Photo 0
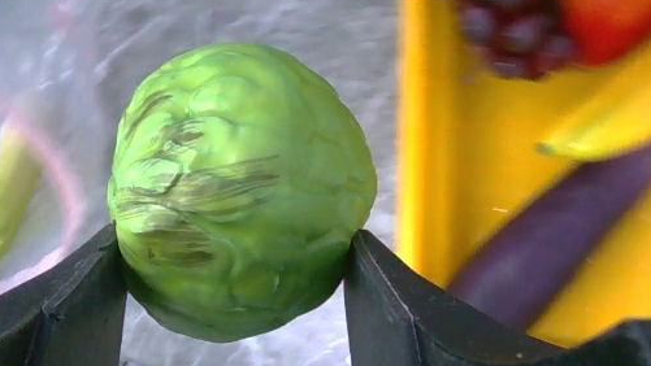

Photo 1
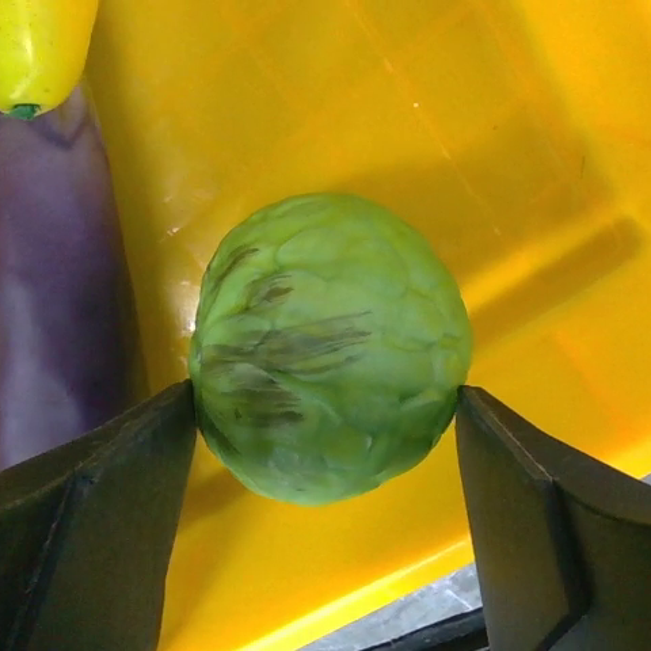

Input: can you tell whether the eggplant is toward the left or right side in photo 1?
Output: Left
